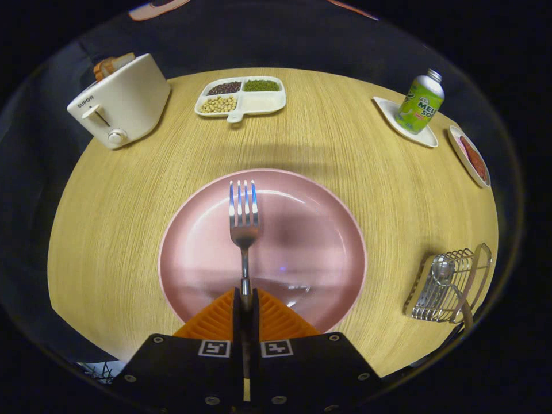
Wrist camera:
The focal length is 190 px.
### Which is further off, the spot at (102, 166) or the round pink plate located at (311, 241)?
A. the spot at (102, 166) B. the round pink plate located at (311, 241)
A

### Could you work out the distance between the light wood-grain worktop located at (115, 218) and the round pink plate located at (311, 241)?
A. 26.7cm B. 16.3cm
A

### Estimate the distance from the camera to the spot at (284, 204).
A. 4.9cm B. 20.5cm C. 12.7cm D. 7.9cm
B

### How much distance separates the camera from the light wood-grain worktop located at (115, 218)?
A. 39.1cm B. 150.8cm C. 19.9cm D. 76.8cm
C

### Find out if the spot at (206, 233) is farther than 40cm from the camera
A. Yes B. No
B

